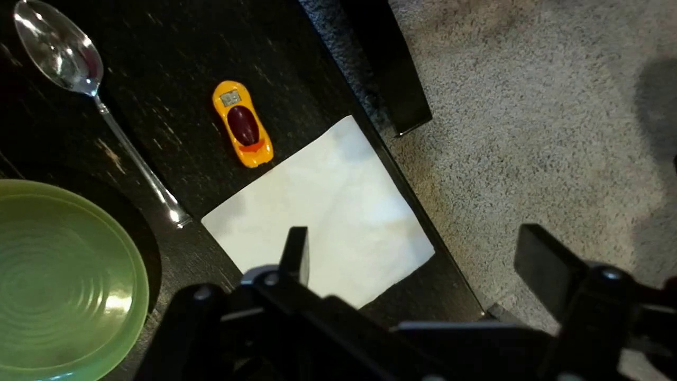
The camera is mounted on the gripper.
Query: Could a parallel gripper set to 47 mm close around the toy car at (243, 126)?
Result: yep
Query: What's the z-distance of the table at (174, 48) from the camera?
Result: 316 mm
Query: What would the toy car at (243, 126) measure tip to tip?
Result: 74 mm
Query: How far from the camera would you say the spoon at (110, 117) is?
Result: 309 mm
